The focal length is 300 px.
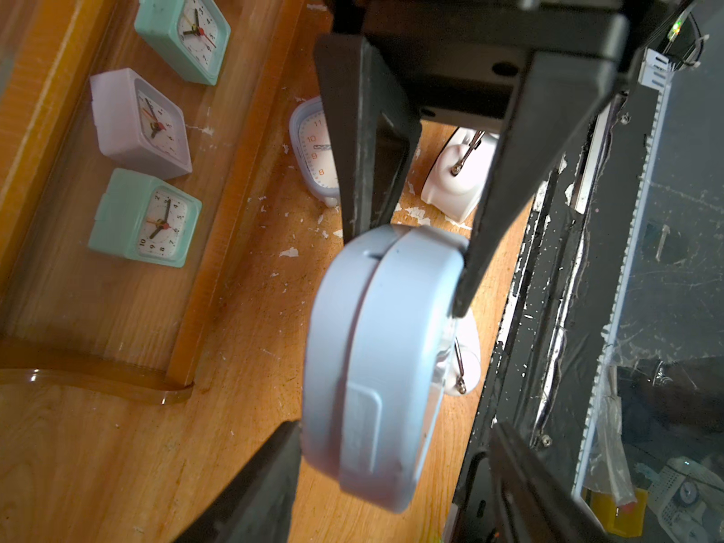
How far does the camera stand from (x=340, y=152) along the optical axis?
0.338 feet

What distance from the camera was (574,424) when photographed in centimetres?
30.0

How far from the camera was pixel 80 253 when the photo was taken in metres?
0.308

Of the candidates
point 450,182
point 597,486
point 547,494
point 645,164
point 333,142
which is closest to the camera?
point 547,494

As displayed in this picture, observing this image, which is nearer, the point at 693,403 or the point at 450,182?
the point at 450,182

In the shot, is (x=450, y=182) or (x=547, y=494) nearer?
(x=547, y=494)

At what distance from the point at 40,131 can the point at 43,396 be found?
9.93 inches

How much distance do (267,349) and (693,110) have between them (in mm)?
554

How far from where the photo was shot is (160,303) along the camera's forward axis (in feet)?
1.007

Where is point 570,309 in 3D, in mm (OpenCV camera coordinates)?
(226, 38, 309)

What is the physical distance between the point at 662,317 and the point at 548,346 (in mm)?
138

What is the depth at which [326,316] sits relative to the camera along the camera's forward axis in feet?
0.281

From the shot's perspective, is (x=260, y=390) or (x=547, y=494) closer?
(x=547, y=494)

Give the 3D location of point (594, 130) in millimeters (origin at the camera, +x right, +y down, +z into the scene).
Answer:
(270, -153, 323)

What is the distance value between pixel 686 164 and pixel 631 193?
83 millimetres

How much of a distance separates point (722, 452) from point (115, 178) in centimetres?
62.7

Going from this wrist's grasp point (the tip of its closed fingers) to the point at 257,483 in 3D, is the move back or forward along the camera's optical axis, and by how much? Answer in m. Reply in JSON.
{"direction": "back", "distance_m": 0.025}

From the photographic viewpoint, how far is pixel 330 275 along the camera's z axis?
3.53 inches

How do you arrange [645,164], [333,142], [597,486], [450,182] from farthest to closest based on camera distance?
[645,164]
[597,486]
[450,182]
[333,142]

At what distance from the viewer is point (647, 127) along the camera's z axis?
0.323m

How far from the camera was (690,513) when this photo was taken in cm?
29.5

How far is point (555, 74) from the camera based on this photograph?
7.4 cm

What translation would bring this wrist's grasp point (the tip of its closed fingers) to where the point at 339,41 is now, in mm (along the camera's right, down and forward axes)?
(-17, -117, 0)

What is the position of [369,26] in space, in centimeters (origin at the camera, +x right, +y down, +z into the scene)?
(0.3, -7.1, 9.2)

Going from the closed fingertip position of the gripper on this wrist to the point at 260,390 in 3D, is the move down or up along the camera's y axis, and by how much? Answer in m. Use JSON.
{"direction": "down", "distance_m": 0.057}

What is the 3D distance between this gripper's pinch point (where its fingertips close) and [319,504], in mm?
256

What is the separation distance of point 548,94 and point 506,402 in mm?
301
